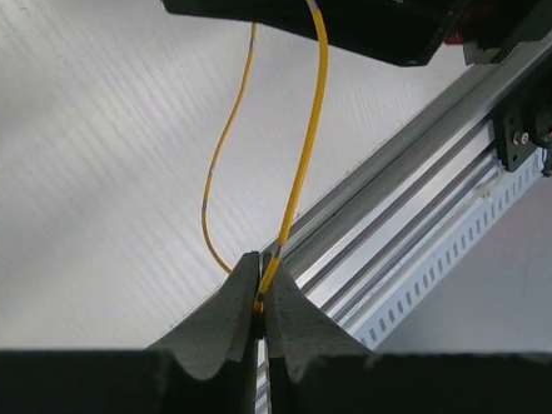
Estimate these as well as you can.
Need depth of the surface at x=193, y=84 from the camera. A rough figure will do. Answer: 0.24 metres
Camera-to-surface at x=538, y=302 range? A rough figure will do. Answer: 0.61 metres
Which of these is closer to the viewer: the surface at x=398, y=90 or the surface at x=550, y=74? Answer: the surface at x=398, y=90
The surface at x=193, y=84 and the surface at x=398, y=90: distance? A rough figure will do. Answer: 0.15 metres
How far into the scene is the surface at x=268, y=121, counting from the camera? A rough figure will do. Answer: 0.27 metres
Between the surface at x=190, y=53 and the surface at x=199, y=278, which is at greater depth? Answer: the surface at x=199, y=278
